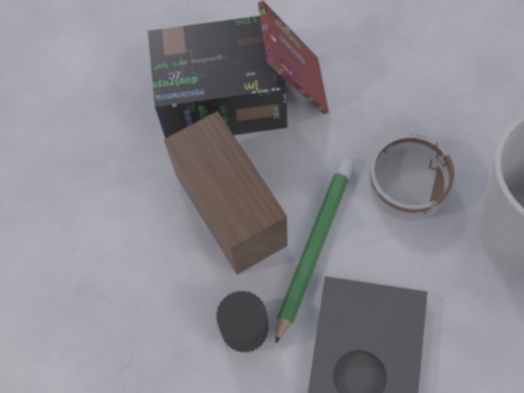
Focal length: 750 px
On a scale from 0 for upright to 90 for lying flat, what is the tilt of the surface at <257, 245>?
0 degrees
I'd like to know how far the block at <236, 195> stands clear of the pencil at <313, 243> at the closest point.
0.4 inches
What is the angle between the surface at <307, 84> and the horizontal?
62 degrees
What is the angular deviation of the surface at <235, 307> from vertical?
90 degrees
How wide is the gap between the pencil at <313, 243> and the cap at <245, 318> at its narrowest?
0.2 inches
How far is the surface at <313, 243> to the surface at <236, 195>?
2.4 inches
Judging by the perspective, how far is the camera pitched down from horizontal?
65 degrees
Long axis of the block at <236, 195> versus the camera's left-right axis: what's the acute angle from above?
59 degrees
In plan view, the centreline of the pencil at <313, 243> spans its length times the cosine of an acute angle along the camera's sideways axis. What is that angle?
68 degrees
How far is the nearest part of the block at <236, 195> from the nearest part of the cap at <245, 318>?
0.8 inches
